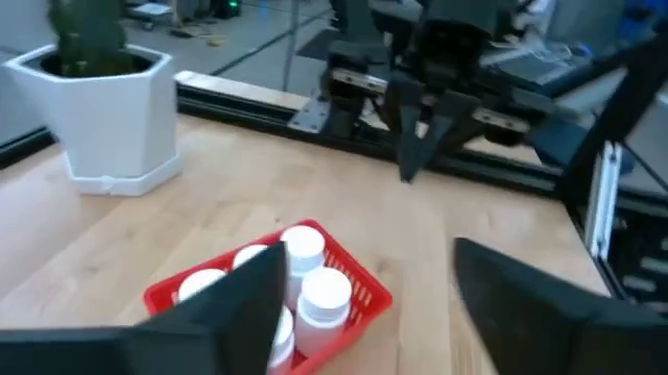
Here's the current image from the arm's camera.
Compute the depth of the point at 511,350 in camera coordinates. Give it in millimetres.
77 millimetres
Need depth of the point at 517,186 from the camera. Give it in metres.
0.517 metres
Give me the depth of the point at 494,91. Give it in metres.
0.268 metres
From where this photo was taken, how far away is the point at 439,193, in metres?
0.490 metres
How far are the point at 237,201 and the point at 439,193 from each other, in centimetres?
28.2 centimetres
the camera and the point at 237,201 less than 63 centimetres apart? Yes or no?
Yes
